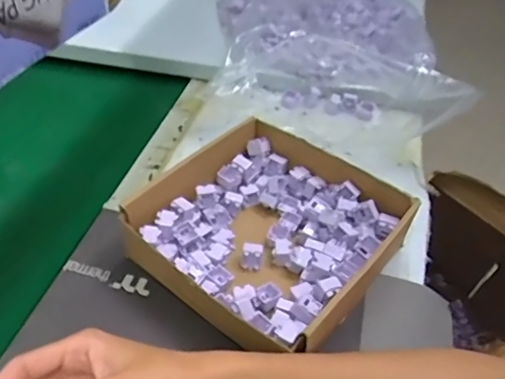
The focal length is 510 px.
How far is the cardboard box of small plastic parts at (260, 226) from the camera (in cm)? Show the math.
Opposite edges: (160, 176), (346, 318)
Actual span ≈ 22.4 cm
Span in the image = sqrt((346 - 160)^2 + (318 - 176)^2) = 234 px
Depth = focal length * actual span / span in the image = 510 * 22.4 / 234 = 48.8 cm
